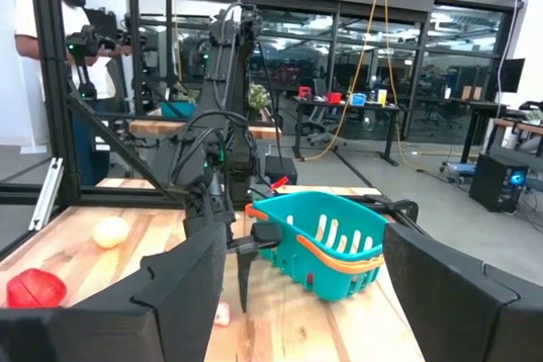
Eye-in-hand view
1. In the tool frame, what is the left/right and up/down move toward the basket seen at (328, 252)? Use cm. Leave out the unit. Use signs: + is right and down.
[+4.5, +18.1]
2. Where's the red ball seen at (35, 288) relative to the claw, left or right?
left
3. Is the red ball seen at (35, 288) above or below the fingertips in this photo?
below
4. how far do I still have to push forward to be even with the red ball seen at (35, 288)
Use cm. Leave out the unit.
21.6
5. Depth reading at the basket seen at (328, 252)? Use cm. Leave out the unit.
42.7
